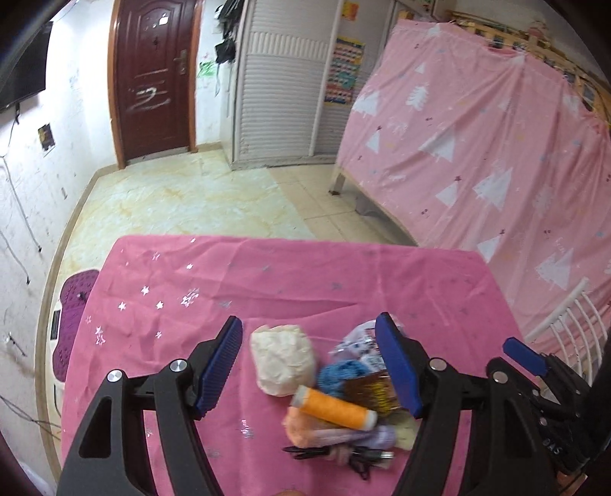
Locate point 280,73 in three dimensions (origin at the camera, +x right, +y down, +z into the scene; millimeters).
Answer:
(-209, -1465, 1400)

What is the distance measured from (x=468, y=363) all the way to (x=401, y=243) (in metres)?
1.300

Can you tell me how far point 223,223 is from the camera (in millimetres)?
1418

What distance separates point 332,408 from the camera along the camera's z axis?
0.429 ft

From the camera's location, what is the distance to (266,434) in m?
0.141

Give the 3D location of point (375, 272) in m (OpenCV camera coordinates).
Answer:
(0.083, 0.014, 0.275)

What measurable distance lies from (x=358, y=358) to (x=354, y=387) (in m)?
0.036

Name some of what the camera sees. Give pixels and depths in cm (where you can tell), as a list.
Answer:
- crumpled white paper wad (283, 359): 15.7 cm
- brown-gold wrapper (372, 391): 14.0 cm
- pink tablecloth (267, 275): 24.6 cm
- orange thread spool (334, 408)

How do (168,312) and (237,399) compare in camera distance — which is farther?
(168,312)

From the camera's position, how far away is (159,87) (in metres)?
1.428

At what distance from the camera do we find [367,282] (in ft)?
0.859

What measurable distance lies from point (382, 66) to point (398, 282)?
5.176 ft

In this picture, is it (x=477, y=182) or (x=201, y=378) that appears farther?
(x=477, y=182)

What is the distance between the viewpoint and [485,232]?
858mm

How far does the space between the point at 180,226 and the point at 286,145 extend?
47.54 inches

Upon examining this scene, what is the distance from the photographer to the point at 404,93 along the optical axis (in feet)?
3.417

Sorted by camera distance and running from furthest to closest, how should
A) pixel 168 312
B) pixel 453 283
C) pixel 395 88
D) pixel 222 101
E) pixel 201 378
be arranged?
pixel 222 101 > pixel 395 88 > pixel 453 283 > pixel 168 312 > pixel 201 378

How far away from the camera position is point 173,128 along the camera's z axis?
1825 millimetres
